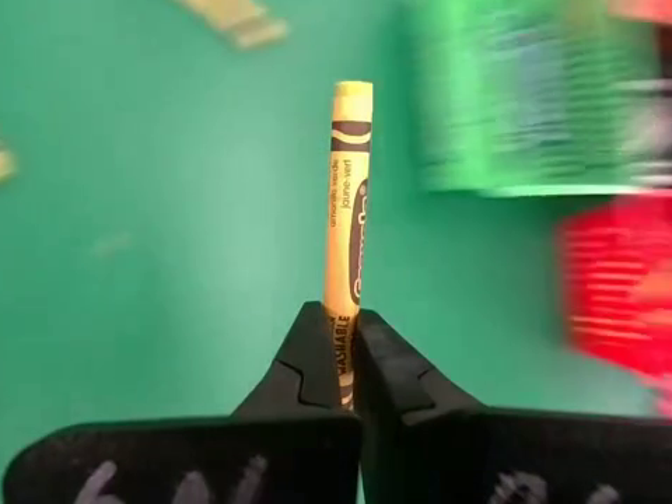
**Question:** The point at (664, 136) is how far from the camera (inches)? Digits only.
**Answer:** 13.3

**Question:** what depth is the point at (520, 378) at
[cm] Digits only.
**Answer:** 31.0

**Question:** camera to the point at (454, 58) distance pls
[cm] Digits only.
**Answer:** 24.5

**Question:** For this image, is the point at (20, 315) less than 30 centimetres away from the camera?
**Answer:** Yes.

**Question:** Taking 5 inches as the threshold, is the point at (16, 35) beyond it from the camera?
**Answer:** Yes.

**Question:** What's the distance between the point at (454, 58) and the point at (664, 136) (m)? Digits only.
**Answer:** 0.193

